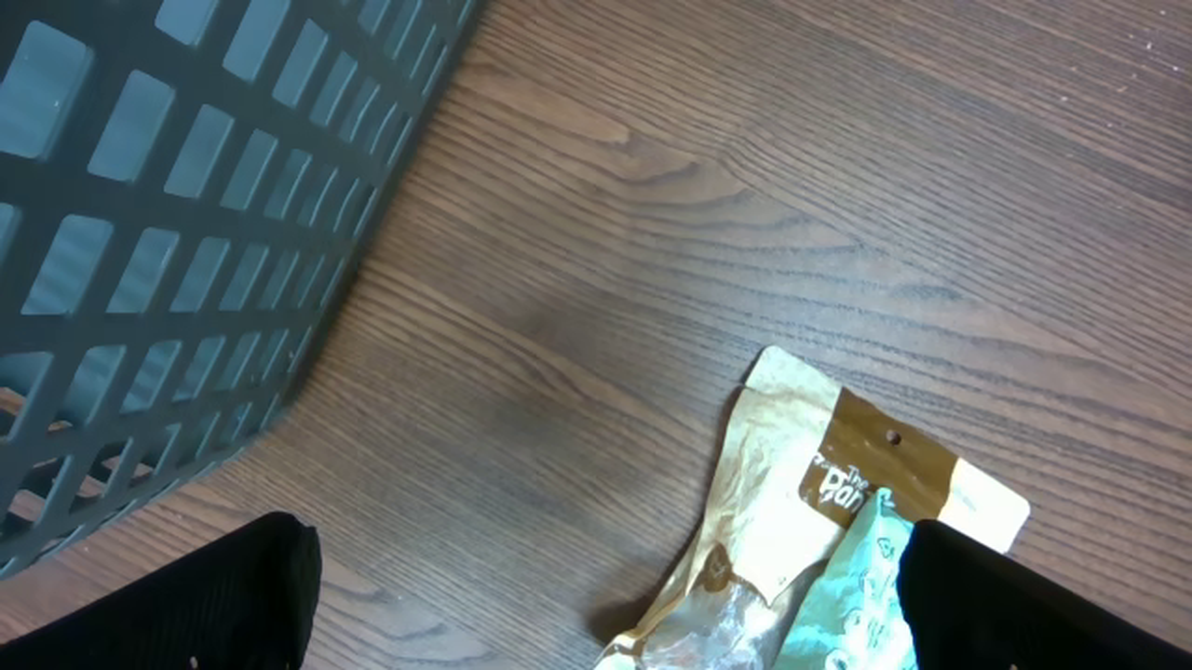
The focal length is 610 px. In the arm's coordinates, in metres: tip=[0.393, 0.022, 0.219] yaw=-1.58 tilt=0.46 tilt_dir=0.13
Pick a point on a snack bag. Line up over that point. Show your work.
Snack bag: pixel (783, 486)
Where the gripper would land: (625, 401)
Error right in the picture ≈ 0.080 m
Error up in the picture ≈ -0.039 m
Picture right, in the arm's axes = (cos(yaw), sin(yaw)) = (cos(-1.58), sin(-1.58)) = (-0.009, -1.000)
Picture up, in the arm's axes = (-sin(yaw), cos(yaw)) = (1.000, -0.009)
Move = error right * picture right + error up * picture up = 0.080 * (-0.009, -1.000) + (-0.039) * (1.000, -0.009) = (-0.040, -0.080) m
Target = tip + move = (0.393, 0.022) + (-0.040, -0.080) = (0.353, -0.058) m
Length of the move = sqrt((-0.040)^2 + (-0.080)^2) = 0.089 m
Lined up before moving (within 0.02 m)? 0.089 >= 0.02, so no
